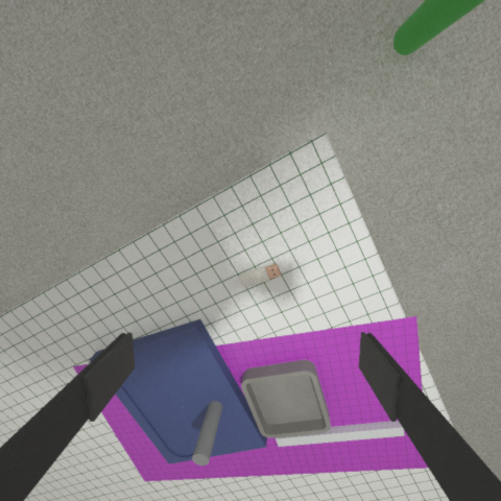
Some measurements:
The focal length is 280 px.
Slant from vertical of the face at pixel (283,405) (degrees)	90°
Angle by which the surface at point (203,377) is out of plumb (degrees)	90°
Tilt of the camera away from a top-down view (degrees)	23°
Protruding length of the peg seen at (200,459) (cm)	6cm
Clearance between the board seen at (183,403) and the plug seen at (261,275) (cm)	7cm
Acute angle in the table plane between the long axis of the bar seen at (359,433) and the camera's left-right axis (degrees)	17°
